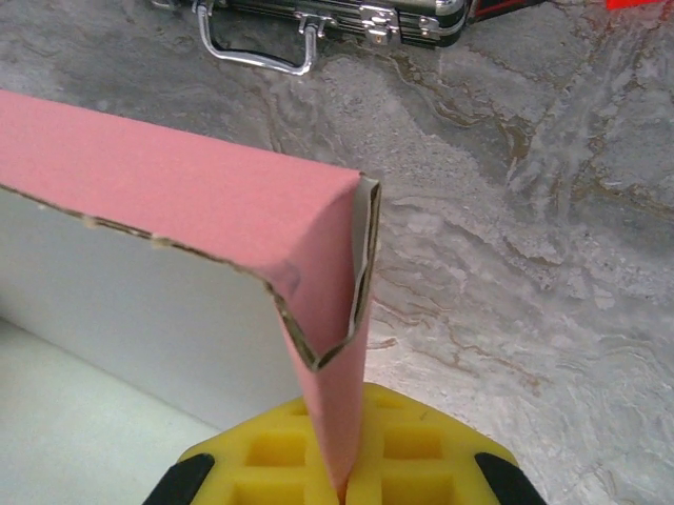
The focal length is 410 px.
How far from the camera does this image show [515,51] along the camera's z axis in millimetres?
292

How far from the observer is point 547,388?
26.7 centimetres

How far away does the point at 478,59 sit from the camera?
29.8 cm

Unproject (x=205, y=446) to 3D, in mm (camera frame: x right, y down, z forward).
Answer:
(-22, 32, 67)

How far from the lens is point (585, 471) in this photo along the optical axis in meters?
0.257

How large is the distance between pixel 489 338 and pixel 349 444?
237 mm

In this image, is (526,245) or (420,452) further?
(526,245)

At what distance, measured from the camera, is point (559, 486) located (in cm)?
25.9

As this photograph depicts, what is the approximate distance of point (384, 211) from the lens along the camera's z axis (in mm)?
303

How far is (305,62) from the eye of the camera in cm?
31.2

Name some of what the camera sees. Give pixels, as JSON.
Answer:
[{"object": "pink wall", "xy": [158, 174]}]

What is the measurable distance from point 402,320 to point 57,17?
0.432 m

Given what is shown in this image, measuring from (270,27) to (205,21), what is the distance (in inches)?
2.01

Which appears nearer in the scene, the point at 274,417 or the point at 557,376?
the point at 274,417

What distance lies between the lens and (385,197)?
0.995ft

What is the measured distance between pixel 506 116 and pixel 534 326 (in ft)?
0.483

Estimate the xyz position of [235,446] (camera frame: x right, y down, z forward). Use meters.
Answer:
(-0.017, 0.032, 0.067)

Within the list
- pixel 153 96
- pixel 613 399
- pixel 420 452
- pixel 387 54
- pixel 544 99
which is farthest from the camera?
pixel 153 96
